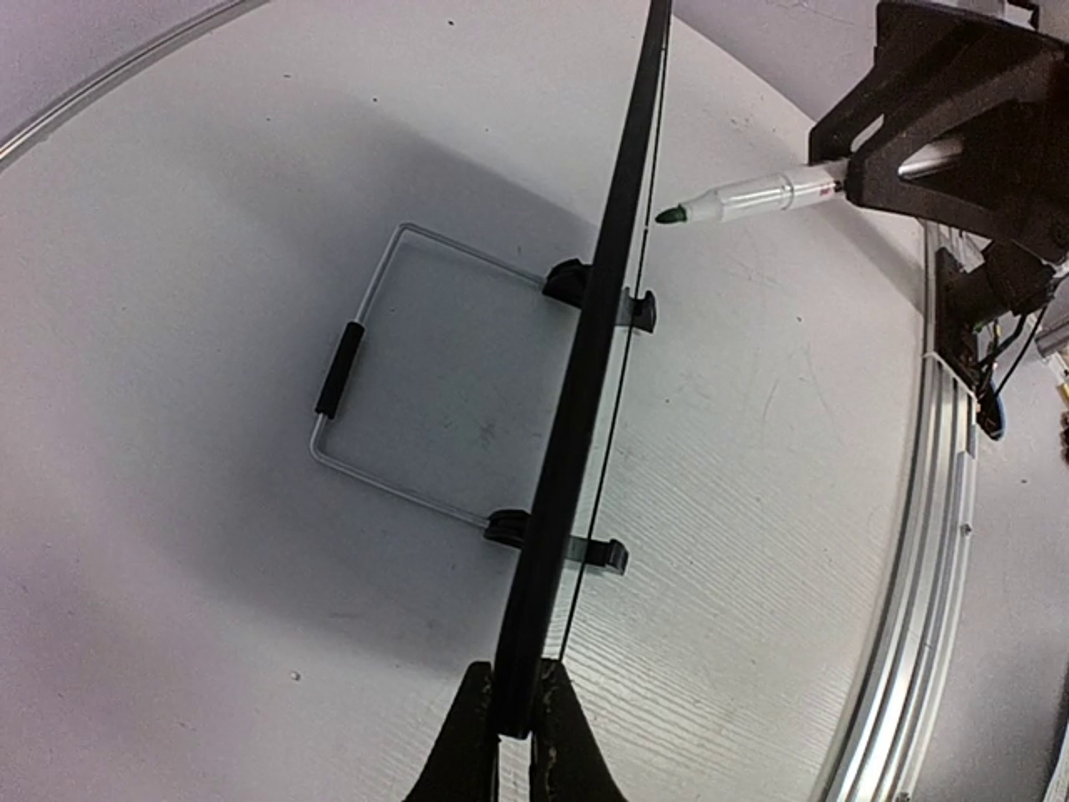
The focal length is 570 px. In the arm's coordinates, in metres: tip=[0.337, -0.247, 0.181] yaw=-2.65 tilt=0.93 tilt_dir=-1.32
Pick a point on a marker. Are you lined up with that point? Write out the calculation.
Marker: pixel (810, 184)
Spot straight below the gripper: (407, 656)
Offset right in the picture ≈ 0.060 m
Offset up in the picture ≈ 0.102 m
Picture right, in the arm's axes = (cos(yaw), sin(yaw)) = (cos(-2.65), sin(-2.65)) = (-0.882, -0.472)
Picture up, in the arm's axes = (-sin(yaw), cos(yaw)) = (0.472, -0.882)
Move = offset right × picture right + offset up × picture up = 0.060 × (-0.882, -0.472) + 0.102 × (0.472, -0.882) = (-0.005, -0.118) m
Goal = tip + move = (0.337, -0.247) + (-0.005, -0.118) = (0.332, -0.365) m
Distance to move = √((-0.005)² + (-0.118)²) = 0.118 m
Lined up (within 0.02 m)? 0.118 ≥ 0.02, so no
